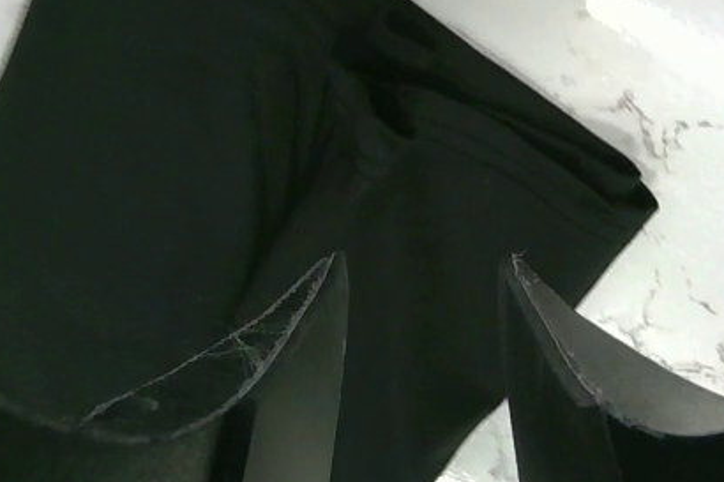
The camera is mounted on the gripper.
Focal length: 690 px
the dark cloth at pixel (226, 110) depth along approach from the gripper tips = 9 cm
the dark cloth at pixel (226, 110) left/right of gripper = Left
